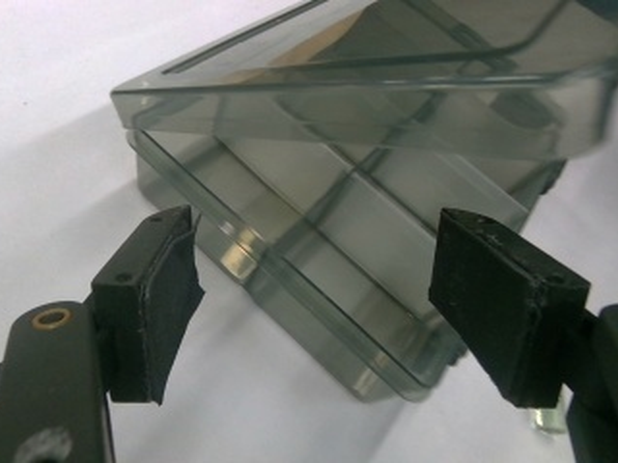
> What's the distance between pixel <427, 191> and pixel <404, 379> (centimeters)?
10.1 cm
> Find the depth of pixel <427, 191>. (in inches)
7.9 in
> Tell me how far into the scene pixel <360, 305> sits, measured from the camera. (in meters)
0.180 m
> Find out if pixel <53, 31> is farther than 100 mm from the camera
yep
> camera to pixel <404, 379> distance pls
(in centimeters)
12.6 cm
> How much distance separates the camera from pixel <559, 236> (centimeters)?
24.8 cm
